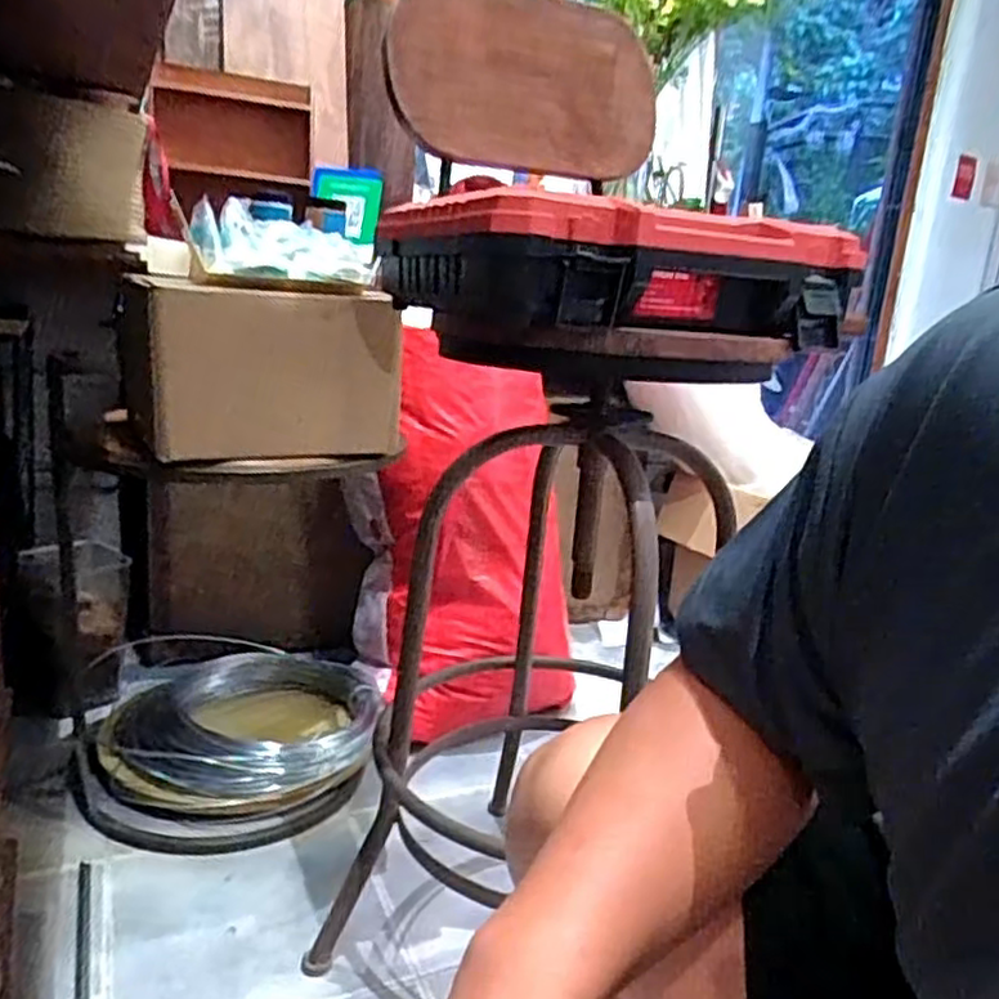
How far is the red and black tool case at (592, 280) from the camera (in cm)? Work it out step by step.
Endpoints: (376, 249), (860, 280)
Actual size ≈ 43.6 cm
Size in pixels = √((860 − 376)² + (280 − 249)²) = 485 px
Focal length ≈ 840 px
Distance = focal length × actual size / size in pixels = 840 × 43.6 / 485 = 75.5 cm
